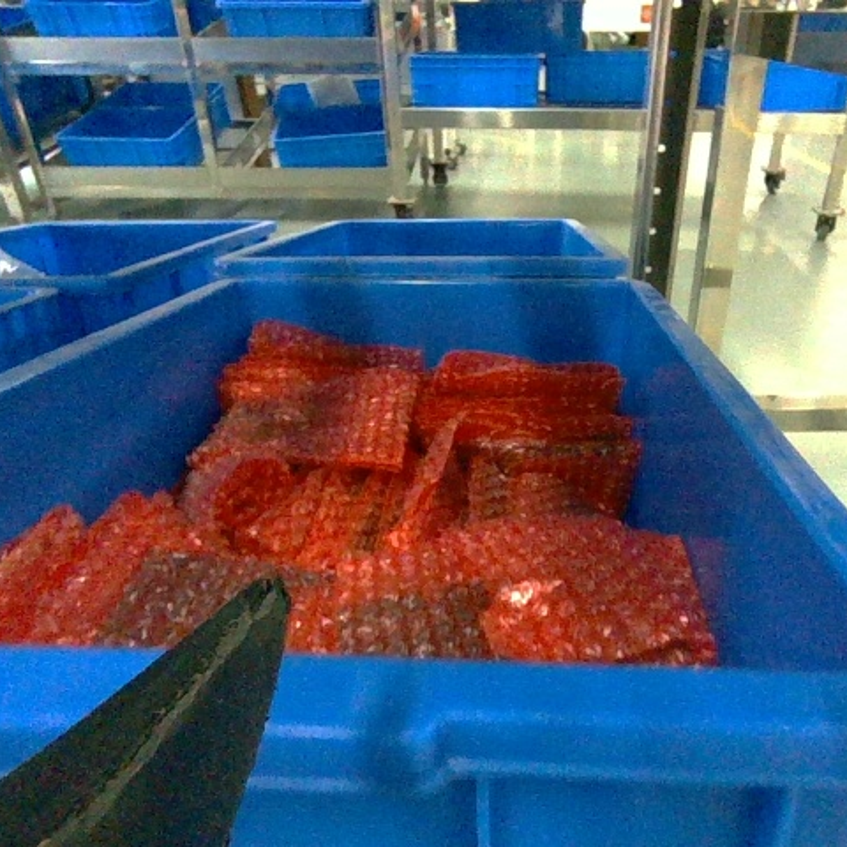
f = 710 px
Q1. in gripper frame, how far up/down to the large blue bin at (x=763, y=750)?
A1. 2.1 inches down.

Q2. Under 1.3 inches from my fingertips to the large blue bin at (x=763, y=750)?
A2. No.

